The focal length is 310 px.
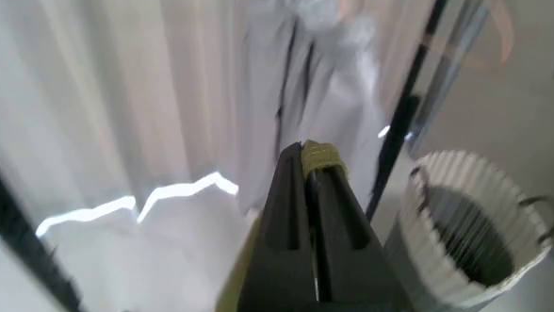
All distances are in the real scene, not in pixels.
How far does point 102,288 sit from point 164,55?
2.710ft

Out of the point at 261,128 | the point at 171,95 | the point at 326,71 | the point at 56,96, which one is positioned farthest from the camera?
the point at 171,95

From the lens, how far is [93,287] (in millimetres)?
1026

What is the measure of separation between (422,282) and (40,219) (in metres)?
1.358

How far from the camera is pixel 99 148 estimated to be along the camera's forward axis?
1.133 m

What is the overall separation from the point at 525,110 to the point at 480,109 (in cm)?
17.9

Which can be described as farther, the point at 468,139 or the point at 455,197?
the point at 468,139

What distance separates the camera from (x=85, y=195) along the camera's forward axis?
3.999 feet

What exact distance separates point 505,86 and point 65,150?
1795mm

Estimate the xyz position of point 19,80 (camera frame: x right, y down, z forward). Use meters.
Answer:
(-0.759, -0.222, 0.894)

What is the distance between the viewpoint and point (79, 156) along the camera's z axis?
1115 mm

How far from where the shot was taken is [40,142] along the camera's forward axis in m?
1.028

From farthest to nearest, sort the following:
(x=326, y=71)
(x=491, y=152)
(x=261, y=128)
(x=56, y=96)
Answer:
(x=491, y=152), (x=56, y=96), (x=261, y=128), (x=326, y=71)

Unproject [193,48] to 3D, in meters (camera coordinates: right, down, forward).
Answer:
(-0.296, -0.379, 1.088)

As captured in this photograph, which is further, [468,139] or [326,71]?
[468,139]

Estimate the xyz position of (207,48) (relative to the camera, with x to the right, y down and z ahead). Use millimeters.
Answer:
(-253, -390, 1121)

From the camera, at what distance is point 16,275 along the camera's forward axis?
3.407 ft

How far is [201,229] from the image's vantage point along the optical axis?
1246 millimetres

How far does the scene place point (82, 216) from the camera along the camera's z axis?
125.0cm

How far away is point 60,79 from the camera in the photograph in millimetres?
942

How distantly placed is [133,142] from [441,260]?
1.086 m

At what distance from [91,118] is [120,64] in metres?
0.220

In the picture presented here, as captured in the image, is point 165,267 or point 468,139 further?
point 468,139
